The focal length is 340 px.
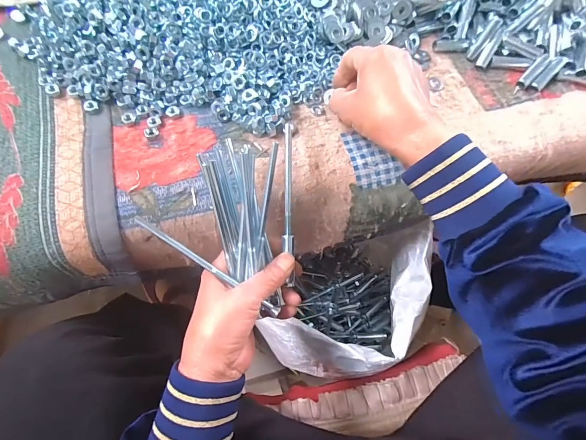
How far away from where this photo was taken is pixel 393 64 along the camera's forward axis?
30.0 centimetres

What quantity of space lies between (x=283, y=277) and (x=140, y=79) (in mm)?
250

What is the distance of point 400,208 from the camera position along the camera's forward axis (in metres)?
0.37

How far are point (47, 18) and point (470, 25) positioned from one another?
1.549ft

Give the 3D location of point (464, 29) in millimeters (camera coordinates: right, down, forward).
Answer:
(191, -215, 408)

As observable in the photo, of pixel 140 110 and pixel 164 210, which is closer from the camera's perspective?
pixel 164 210

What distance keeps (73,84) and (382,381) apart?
1.699 ft

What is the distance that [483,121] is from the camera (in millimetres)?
377

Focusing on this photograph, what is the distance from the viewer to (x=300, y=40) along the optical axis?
36.0 cm

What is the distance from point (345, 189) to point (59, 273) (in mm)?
289

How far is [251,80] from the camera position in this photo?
344 mm

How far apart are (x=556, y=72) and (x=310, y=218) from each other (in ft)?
1.03

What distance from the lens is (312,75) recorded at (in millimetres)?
369

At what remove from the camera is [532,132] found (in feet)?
1.25

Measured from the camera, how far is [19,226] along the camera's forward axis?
278mm

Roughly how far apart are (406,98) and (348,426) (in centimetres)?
39.5

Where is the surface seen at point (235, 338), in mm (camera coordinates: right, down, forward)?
(-45, 91, 257)

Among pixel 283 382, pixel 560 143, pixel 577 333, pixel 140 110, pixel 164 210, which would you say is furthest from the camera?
pixel 283 382

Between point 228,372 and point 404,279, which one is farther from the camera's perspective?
point 404,279

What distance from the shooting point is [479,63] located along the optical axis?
40.6 cm

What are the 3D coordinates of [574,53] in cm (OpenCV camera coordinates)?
(30.2, -18.0, 40.3)

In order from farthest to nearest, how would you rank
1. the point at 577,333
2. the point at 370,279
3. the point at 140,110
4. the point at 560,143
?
the point at 370,279
the point at 560,143
the point at 140,110
the point at 577,333
